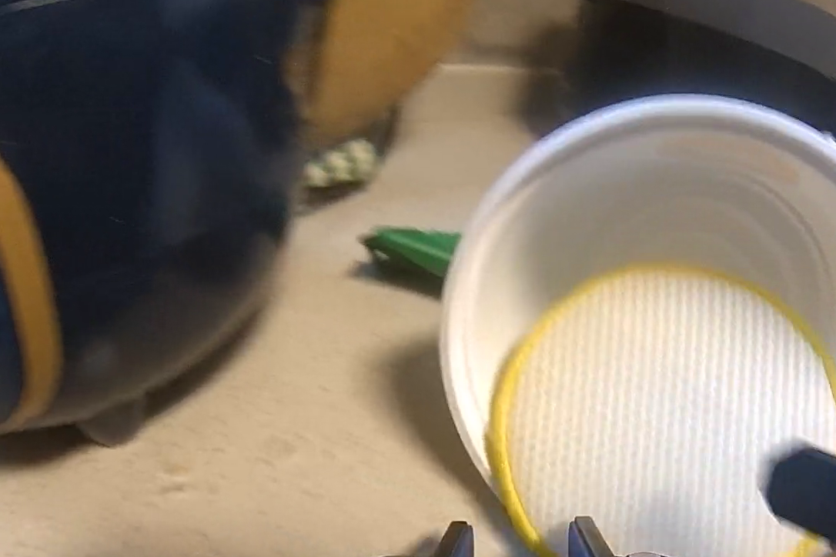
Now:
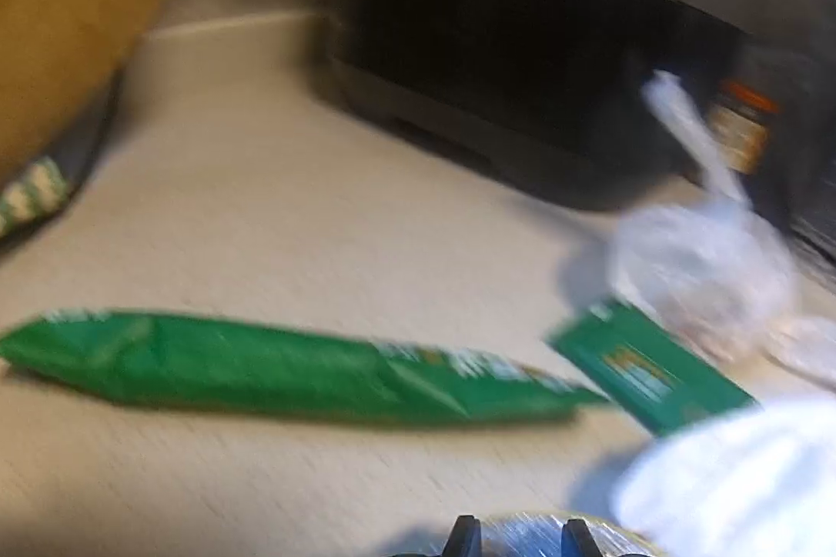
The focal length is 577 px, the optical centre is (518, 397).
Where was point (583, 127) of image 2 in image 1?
hidden
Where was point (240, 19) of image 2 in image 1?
[472, 66]
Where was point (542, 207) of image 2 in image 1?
hidden
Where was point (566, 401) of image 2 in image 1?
hidden
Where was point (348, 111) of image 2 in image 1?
hidden
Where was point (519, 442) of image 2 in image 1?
hidden
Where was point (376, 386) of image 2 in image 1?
hidden
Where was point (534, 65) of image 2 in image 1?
hidden
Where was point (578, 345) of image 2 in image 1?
hidden
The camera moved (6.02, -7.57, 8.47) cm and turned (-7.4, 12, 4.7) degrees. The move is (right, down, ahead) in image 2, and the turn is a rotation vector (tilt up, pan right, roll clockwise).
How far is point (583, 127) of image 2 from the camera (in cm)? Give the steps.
In image 1: hidden, so can't triangulate
Depth by eye ≈ 34.5 cm
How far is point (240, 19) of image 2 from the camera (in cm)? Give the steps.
In image 1: (472, 66)
Lens distortion: too large to triangulate
Depth by eye ≈ 39.3 cm
